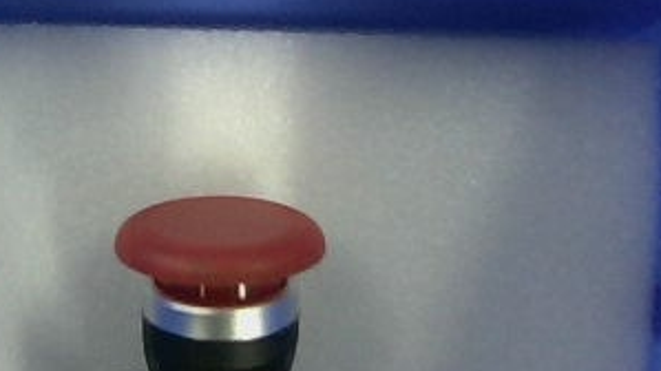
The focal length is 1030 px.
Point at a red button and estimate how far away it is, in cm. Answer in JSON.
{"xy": [217, 250], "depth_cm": 17.9}
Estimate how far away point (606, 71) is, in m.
0.210
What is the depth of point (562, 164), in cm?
21.1
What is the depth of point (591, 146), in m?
0.211
